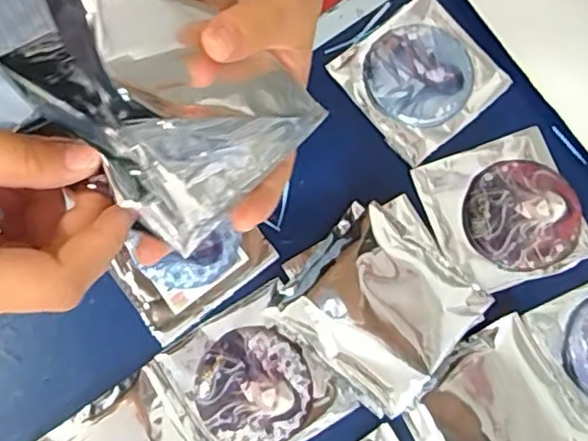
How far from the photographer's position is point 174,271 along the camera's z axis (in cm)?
40.2

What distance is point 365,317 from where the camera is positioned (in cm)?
38.2

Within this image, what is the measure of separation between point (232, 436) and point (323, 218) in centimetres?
15.0

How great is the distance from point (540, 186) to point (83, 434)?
332mm

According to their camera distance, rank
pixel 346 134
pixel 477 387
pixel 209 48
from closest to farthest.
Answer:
pixel 209 48, pixel 477 387, pixel 346 134

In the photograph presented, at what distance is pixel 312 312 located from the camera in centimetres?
38.9

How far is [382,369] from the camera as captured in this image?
1.223ft

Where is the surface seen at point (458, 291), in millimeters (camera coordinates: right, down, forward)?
(98, 42, 378)

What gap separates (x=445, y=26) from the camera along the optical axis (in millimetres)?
449

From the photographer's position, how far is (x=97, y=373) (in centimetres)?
39.8

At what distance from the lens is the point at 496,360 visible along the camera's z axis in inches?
15.44

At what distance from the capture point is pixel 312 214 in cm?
42.0

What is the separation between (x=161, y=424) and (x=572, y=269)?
0.289 metres

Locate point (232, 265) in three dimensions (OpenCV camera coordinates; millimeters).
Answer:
(-41, 30, 416)

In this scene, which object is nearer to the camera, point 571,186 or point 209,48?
point 209,48

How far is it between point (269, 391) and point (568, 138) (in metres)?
0.264

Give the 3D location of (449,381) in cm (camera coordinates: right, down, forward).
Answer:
(9.4, 9.7, 38.6)

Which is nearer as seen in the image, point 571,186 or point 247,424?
point 247,424

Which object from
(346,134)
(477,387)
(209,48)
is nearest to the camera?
(209,48)

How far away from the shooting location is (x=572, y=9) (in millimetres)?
461

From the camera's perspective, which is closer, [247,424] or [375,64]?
[247,424]

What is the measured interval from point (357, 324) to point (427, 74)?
0.179 m

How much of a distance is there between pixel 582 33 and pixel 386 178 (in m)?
0.187
